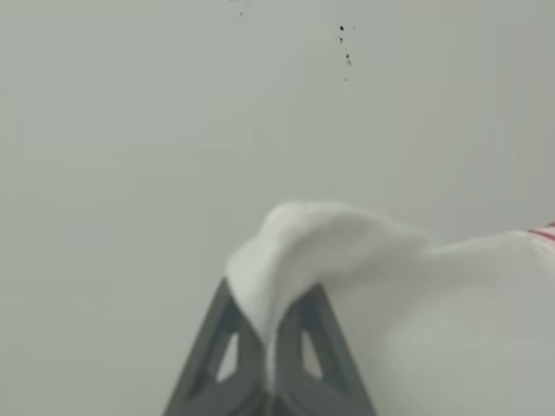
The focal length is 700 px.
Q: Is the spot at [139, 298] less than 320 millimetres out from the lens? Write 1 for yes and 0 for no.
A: 0
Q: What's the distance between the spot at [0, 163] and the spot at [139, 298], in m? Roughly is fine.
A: 0.17
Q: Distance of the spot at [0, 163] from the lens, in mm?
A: 605
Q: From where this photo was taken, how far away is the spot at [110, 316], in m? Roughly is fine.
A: 0.62
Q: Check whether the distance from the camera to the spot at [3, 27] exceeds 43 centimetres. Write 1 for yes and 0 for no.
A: 1
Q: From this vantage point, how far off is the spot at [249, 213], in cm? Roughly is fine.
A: 62
